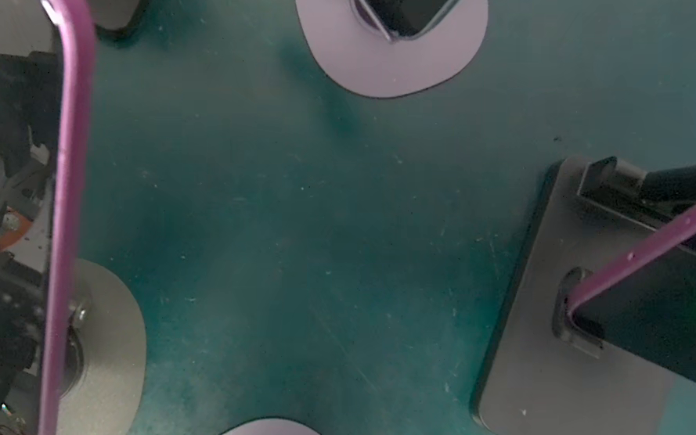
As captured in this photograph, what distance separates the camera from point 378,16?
0.193 meters

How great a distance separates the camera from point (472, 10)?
10.02 inches

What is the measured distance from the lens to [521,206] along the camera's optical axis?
24.5cm

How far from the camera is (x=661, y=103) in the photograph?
26.4 centimetres

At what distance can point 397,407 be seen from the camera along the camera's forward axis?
0.722 feet

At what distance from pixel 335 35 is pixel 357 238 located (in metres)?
0.084

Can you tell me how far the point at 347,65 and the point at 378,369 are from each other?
124 mm

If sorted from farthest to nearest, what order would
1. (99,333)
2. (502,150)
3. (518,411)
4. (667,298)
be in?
(502,150), (518,411), (99,333), (667,298)

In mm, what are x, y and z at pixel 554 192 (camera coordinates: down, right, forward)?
(-8, 83, 240)

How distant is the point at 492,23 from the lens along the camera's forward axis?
0.257 m

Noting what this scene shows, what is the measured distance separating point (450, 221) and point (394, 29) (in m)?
0.082

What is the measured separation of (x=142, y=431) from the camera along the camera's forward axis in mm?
199

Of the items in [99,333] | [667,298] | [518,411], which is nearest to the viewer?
[667,298]

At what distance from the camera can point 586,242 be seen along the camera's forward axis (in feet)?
0.782

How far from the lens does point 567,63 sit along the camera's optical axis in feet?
0.854

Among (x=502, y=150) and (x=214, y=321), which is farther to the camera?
(x=502, y=150)

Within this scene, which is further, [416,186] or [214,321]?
[416,186]

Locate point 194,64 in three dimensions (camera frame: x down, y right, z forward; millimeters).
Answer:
(-63, -68, 229)

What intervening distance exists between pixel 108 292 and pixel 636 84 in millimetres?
245

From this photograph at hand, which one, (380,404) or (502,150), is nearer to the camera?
(380,404)

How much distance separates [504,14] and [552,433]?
0.170 meters

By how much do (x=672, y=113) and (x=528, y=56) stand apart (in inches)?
2.63

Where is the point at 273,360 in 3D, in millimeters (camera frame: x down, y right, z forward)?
(56, -31, 214)
